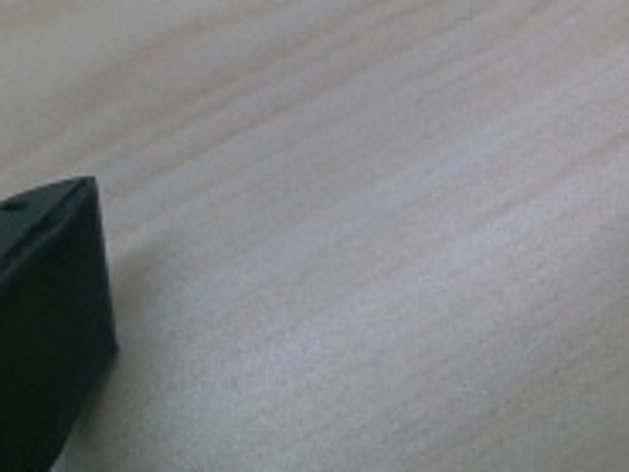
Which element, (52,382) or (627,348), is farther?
(627,348)

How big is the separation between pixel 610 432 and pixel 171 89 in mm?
81

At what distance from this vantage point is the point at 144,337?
0.10 meters

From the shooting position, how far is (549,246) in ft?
0.35

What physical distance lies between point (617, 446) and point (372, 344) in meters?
0.03

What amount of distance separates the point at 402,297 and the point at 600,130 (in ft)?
0.14

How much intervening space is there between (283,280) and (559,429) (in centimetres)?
4.1

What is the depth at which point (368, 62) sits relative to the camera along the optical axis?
11.9 centimetres

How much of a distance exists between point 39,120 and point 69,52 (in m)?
0.01

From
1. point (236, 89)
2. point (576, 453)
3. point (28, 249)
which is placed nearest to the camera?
point (28, 249)

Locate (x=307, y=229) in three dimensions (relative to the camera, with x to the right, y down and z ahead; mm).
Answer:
(-1, -1, 108)

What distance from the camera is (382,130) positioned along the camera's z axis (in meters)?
0.11

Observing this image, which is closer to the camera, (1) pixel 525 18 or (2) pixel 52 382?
(2) pixel 52 382

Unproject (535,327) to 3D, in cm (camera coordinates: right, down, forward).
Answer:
(3.0, 1.2, 10.1)

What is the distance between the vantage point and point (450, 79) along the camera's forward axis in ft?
0.39

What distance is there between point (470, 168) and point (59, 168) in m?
0.06

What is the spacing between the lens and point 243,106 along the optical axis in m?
0.12

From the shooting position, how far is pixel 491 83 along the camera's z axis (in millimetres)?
117

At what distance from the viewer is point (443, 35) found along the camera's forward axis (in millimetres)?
121

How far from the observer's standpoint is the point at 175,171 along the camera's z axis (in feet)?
0.37

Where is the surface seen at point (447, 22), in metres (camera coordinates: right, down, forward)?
(0.023, -0.037, 0.122)

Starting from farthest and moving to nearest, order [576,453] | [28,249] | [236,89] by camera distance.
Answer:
[236,89], [576,453], [28,249]
